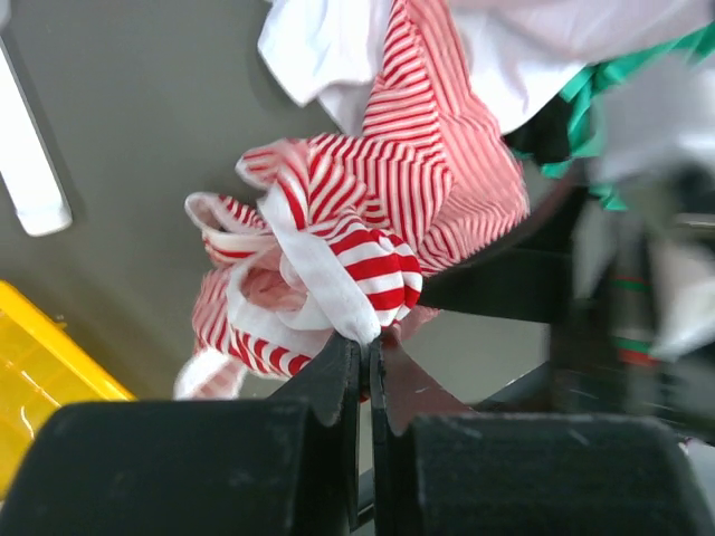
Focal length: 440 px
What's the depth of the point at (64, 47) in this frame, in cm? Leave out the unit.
34.0
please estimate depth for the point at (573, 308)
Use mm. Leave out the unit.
198
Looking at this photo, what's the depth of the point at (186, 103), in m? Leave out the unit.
0.369
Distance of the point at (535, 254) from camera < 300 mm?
yes
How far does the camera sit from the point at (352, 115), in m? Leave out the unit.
0.421
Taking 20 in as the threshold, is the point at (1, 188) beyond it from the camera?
no
